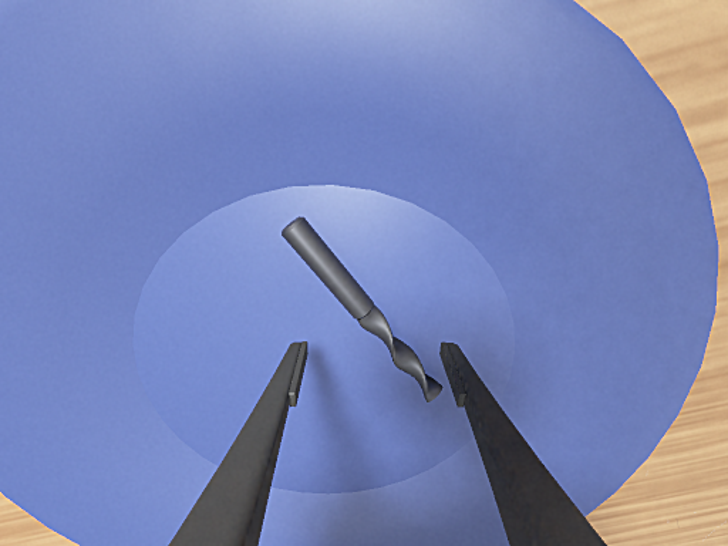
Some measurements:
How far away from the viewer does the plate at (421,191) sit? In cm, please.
I'd estimate 9.4 cm.
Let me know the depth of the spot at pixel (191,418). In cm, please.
Looks like 12.8 cm.
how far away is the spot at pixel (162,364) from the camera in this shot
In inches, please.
Its depth is about 4.6 in.
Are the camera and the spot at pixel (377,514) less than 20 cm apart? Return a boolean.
True
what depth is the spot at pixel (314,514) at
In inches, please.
Somewhere near 5.9 in.
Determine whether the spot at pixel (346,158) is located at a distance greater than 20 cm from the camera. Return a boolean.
False
